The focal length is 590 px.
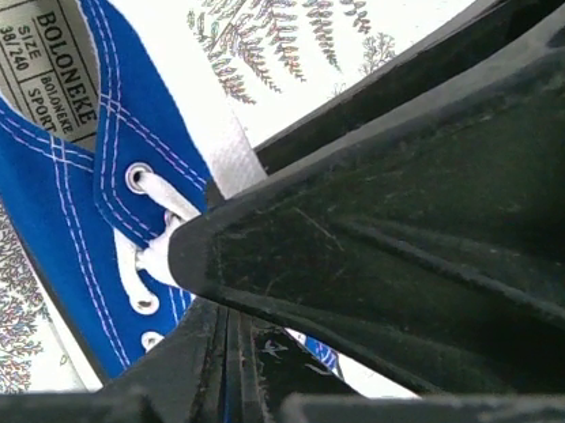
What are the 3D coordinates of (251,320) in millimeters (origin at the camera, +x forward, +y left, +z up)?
(110, 6, -21)

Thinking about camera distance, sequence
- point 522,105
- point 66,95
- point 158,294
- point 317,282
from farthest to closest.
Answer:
point 66,95 > point 158,294 > point 317,282 > point 522,105

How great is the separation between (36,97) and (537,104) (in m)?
0.172

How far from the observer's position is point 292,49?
25.5 cm

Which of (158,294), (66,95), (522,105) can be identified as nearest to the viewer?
(522,105)

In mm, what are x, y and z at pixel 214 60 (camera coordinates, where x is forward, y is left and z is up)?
(242, 29, 63)

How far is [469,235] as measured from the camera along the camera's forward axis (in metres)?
0.094

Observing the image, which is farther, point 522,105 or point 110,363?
point 110,363

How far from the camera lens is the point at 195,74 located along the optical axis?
4.74 inches

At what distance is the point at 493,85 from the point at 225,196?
0.189 ft

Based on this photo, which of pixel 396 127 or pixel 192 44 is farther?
pixel 192 44

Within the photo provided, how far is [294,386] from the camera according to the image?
0.080 meters

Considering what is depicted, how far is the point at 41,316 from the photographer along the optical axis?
8.70 inches

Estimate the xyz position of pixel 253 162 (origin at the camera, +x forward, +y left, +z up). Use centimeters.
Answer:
(12.0, 0.6, 1.0)

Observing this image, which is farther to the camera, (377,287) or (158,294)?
(158,294)

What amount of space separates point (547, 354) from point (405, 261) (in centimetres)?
2.8

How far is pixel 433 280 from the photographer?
0.098 metres

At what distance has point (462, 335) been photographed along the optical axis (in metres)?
0.102

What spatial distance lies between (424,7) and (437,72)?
18.3cm

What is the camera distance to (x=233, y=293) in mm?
109

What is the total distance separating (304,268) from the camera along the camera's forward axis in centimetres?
10.3

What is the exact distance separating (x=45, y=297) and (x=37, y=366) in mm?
28

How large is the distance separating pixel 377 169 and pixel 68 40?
0.152 metres
